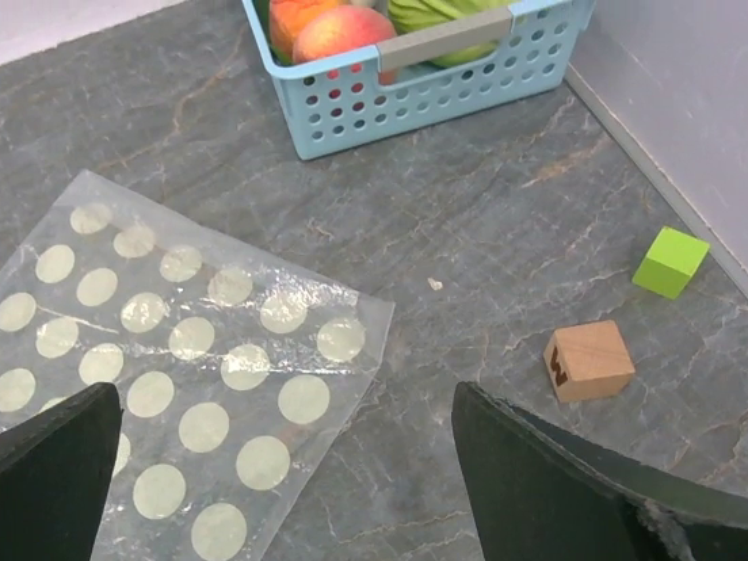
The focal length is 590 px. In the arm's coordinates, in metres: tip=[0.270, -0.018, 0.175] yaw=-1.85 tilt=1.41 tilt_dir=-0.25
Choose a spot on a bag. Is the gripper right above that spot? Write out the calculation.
Bag: pixel (153, 367)
Where the gripper would land: (346, 524)
Offset right in the image: about -0.113 m
Offset up in the image: about 0.096 m
Image right, in the arm's axes = (cos(yaw), sin(yaw)) = (cos(-1.85), sin(-1.85)) = (-0.276, -0.961)
Image up, in the arm's axes = (-sin(yaw), cos(yaw)) = (0.961, -0.276)
Move = offset right * image right + offset up * image up = -0.113 * (-0.276, -0.961) + 0.096 * (0.961, -0.276) = (0.123, 0.082) m
Goal = tip + move = (0.270, -0.018) + (0.123, 0.082) = (0.393, 0.064) m
Length of the move = sqrt(0.123^2 + 0.082^2) = 0.148 m
Lined up (within 0.02 m)? 0.148 >= 0.02, so no
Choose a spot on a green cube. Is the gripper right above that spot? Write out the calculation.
Green cube: pixel (668, 262)
Where the gripper would land: (346, 524)
Offset right in the image: about 0.178 m
Offset up in the image: about 0.122 m
Image right, in the arm's axes = (cos(yaw), sin(yaw)) = (cos(-1.85), sin(-1.85)) = (-0.276, -0.961)
Image up, in the arm's axes = (-sin(yaw), cos(yaw)) = (0.961, -0.276)
Move = offset right * image right + offset up * image up = 0.178 * (-0.276, -0.961) + 0.122 * (0.961, -0.276) = (0.068, -0.205) m
Goal = tip + move = (0.270, -0.018) + (0.068, -0.205) = (0.338, -0.223) m
Length of the move = sqrt(0.068^2 + (-0.205)^2) = 0.216 m
Lined up (within 0.02 m)? 0.216 >= 0.02, so no
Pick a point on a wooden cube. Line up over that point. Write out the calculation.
Wooden cube: pixel (587, 361)
Where the gripper would land: (346, 524)
Offset right in the image: about 0.123 m
Offset up in the image: about 0.065 m
Image right, in the arm's axes = (cos(yaw), sin(yaw)) = (cos(-1.85), sin(-1.85)) = (-0.276, -0.961)
Image up, in the arm's axes = (-sin(yaw), cos(yaw)) = (0.961, -0.276)
Move = offset right * image right + offset up * image up = 0.123 * (-0.276, -0.961) + 0.065 * (0.961, -0.276) = (0.029, -0.136) m
Goal = tip + move = (0.270, -0.018) + (0.029, -0.136) = (0.299, -0.154) m
Length of the move = sqrt(0.029^2 + (-0.136)^2) = 0.139 m
Lined up to begin with (within 0.02 m)? 0.139 >= 0.02, so no
